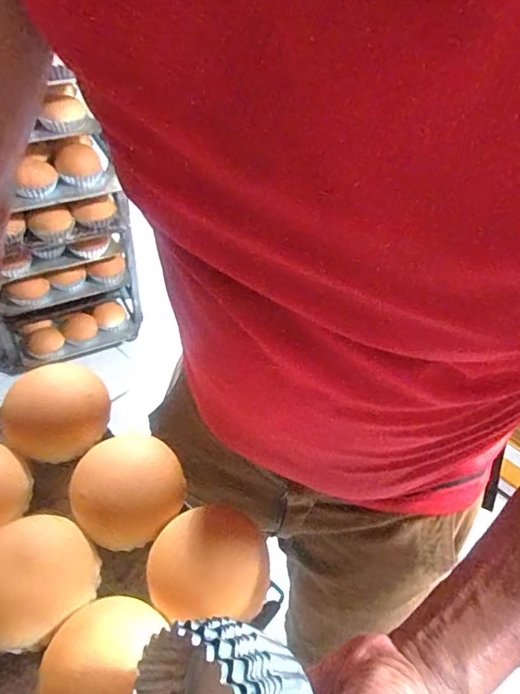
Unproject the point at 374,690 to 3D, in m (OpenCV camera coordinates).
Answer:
(0.054, 0.161, 0.231)

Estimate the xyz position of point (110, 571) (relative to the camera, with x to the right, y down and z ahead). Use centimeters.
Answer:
(-12.4, 18.7, 41.5)

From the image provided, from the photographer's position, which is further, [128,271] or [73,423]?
[128,271]

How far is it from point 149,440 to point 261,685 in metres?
0.261

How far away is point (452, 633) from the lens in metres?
0.255

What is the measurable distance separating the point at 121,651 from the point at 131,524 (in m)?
0.093

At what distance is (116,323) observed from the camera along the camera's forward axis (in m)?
1.502

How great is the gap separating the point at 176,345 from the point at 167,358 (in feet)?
0.164

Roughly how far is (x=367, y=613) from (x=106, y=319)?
1.161 metres

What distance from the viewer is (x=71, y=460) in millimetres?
469

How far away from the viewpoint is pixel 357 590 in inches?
21.23

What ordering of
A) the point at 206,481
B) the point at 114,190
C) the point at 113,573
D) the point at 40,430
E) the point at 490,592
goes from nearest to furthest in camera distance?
the point at 490,592, the point at 113,573, the point at 40,430, the point at 206,481, the point at 114,190

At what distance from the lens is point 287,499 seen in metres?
0.466

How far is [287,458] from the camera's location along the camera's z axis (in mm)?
358

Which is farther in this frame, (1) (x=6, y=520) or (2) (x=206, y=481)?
(2) (x=206, y=481)

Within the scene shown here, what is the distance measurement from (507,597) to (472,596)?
0.018m

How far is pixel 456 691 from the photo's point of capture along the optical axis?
0.773 feet

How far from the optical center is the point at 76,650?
33.2 cm

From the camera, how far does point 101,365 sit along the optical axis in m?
1.482

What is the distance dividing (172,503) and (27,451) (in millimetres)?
152

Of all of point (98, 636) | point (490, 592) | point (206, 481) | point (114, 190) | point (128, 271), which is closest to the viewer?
point (490, 592)

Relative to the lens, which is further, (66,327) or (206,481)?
(66,327)

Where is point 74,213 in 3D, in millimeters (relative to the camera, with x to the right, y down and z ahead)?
(-405, -285, 1142)
